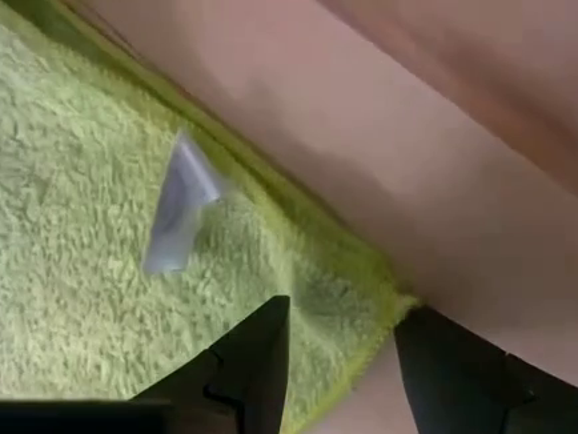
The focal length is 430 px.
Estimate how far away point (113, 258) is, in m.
0.122
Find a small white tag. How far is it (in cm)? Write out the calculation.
Position in the image: (179, 205)
Opposite edges: (170, 272), (202, 152)
Size in the image = sqrt((202 - 170)^2 + (272 - 152)^2) = 124 px
True size ≈ 3.4 cm
Distance = focal length * true size / size in the image = 430 * 3.4 / 124 = 11.8 cm
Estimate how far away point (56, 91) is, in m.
0.117
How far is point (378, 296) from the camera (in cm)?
9.8
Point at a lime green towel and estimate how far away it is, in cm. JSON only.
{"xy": [57, 253], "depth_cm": 12.8}
